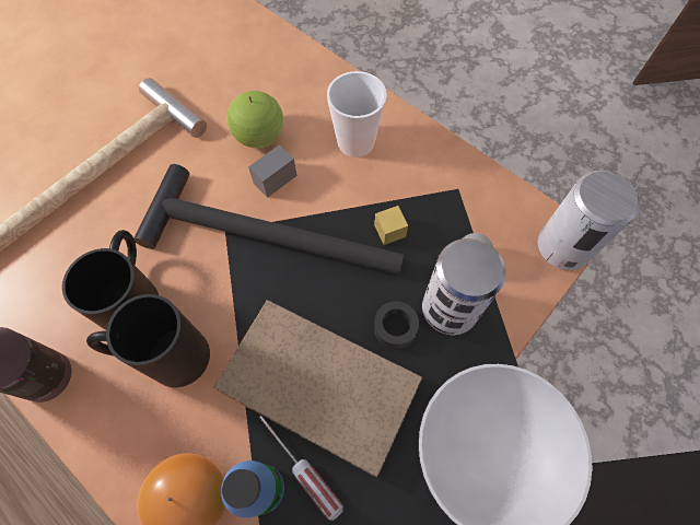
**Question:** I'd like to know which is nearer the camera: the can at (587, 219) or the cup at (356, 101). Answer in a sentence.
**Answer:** The can at (587, 219) and the cup at (356, 101) differ in depth, and the closer of them is the can.

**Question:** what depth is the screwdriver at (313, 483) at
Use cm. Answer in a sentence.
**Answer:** Seen from the camera, the screwdriver at (313, 483) lies at a depth of 51.0cm.

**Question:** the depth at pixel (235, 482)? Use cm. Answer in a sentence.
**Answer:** In this image, the depth of pixel (235, 482) is roughly 42.7cm.

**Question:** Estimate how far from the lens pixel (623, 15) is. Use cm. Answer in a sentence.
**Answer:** The scene depth at pixel (623, 15) is 196.2cm.

